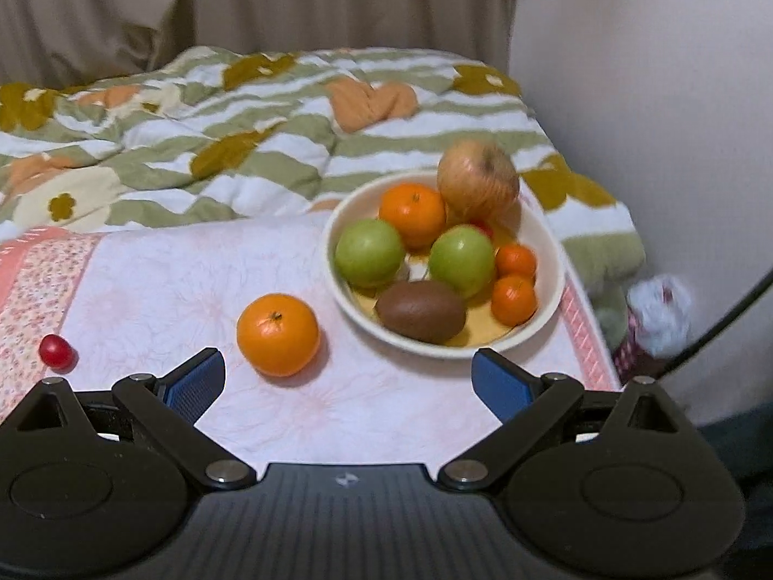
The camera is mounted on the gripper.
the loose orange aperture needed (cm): 5.6
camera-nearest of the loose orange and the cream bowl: loose orange
